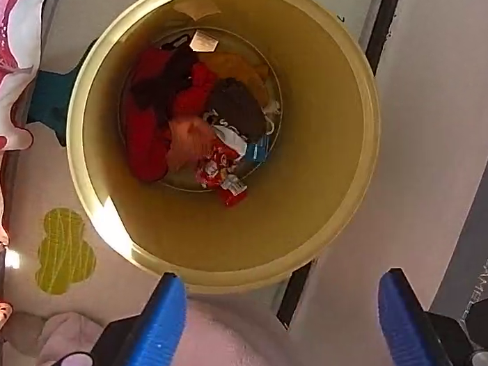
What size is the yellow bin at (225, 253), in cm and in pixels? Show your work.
Physical size ≈ 27.9 cm
Opposite edges: (133, 263), (311, 0)
Apparent size = sqrt((311 - 133)^2 + (263 - 0)^2) = 318 px
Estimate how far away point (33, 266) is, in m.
0.584
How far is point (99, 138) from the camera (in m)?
0.397
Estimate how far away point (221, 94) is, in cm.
53.6
